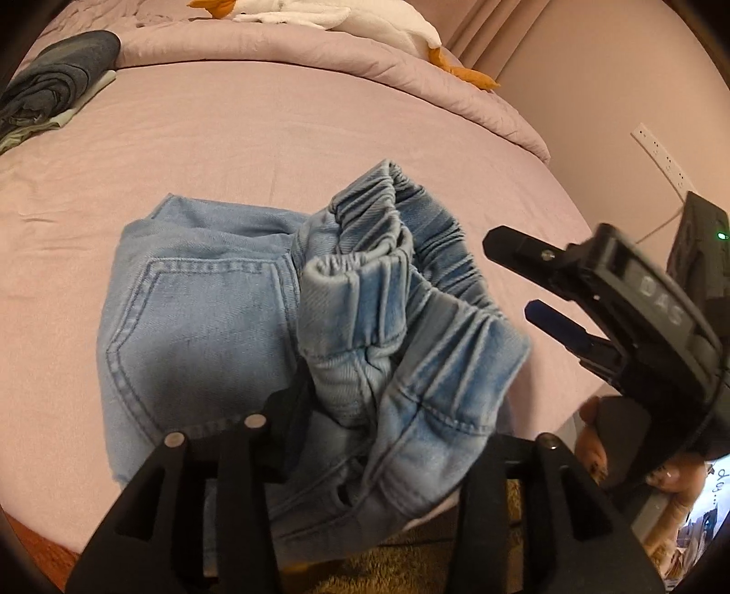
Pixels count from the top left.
In terms of distance to the camera, between the bed at (273, 136) and the jeans at (196, 329) the larger belongs to the bed.
Relative to the camera, the bunched waistband at (410, 292) sits at a depth of 82 millimetres.
In the comparison between the spot at pixel (496, 156) and the spot at pixel (356, 86), the closer to the camera is the spot at pixel (356, 86).
As for the spot at pixel (254, 435) and the spot at pixel (246, 305), the farther away is the spot at pixel (246, 305).
